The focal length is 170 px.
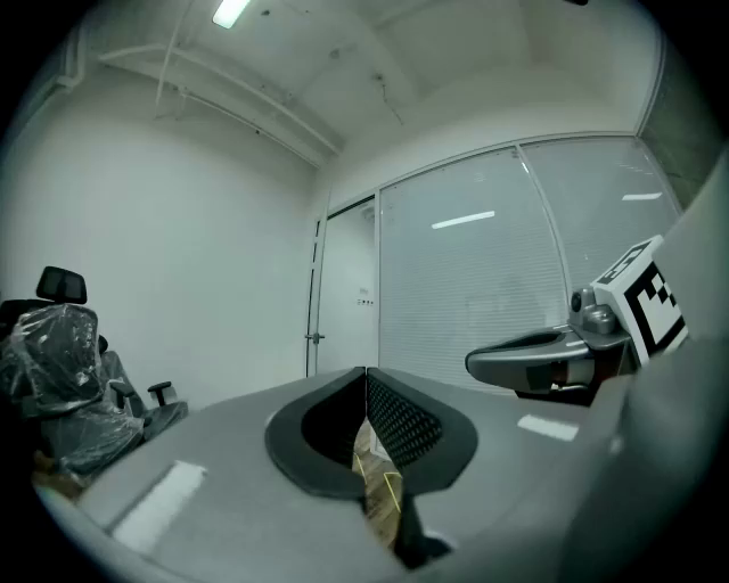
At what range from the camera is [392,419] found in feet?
0.255

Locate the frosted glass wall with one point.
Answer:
(478, 273)

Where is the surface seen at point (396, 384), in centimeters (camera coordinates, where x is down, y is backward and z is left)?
(5.1, -8.6, -1.7)

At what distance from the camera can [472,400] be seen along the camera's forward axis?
0.204ft

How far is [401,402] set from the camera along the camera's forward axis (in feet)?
0.237

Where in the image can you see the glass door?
(347, 294)

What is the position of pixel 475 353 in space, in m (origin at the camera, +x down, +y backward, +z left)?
(0.057, -0.135, -0.100)

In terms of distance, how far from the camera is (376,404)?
0.299 feet

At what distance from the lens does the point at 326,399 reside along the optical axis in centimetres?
7.2

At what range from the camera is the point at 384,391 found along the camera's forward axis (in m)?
0.084

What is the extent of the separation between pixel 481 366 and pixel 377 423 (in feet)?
0.328

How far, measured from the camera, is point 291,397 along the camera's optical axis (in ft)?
0.232

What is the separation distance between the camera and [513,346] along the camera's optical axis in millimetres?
120
